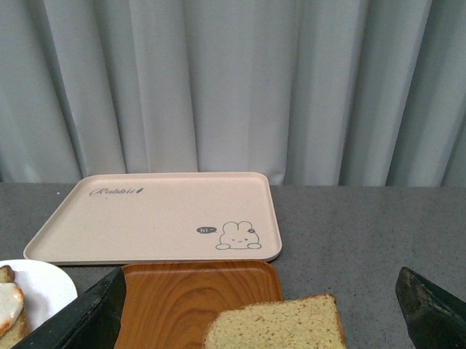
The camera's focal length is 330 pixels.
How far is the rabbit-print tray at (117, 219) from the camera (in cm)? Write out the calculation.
Real size ≈ 37.5 cm
Edge pixels: (46, 221), (274, 215)
Size in pixels = √((274 - 46)² + (221 - 215)²) = 228 px
Distance = focal length × real size / size in pixels = 330 × 37.5 / 228 = 54.3 cm
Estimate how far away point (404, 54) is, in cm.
53.2
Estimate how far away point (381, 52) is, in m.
0.548
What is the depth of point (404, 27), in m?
0.516
